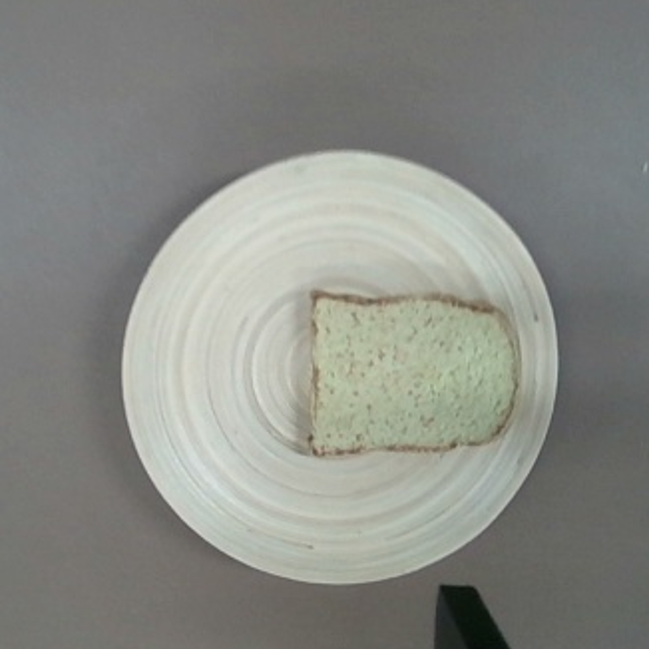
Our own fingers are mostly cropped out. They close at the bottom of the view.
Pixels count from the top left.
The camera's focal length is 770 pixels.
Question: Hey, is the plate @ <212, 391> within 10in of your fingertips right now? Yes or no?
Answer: no

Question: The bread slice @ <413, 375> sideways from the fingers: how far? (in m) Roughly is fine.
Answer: Estimate: 0.12m to the right.

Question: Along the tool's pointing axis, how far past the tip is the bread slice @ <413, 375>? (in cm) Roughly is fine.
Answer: I'd say 38cm.

